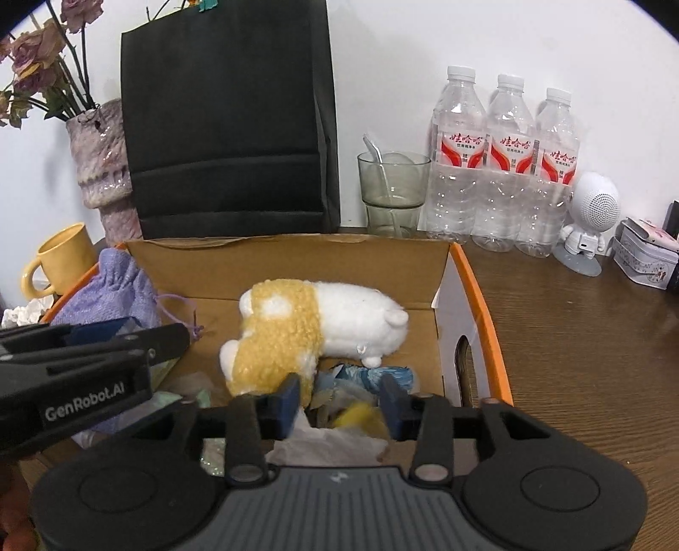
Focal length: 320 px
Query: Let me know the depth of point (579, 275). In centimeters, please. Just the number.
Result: 33.0
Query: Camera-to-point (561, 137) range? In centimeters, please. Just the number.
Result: 26.7
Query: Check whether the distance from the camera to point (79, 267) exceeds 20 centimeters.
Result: yes
